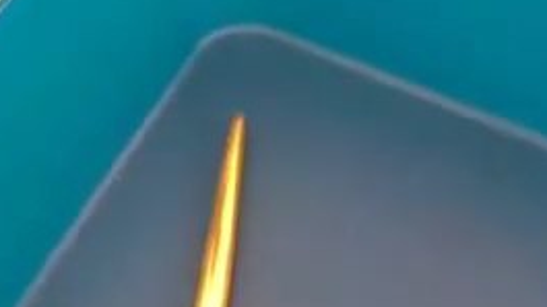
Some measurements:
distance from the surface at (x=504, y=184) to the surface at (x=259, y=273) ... 6.5 cm
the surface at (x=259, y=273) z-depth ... 16.3 cm
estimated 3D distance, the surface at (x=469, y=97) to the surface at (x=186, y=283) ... 8.9 cm
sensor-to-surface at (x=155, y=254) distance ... 16.4 cm
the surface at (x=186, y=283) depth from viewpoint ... 16.1 cm
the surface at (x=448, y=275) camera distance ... 16.2 cm
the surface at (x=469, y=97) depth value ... 18.6 cm
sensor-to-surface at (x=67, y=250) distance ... 16.5 cm
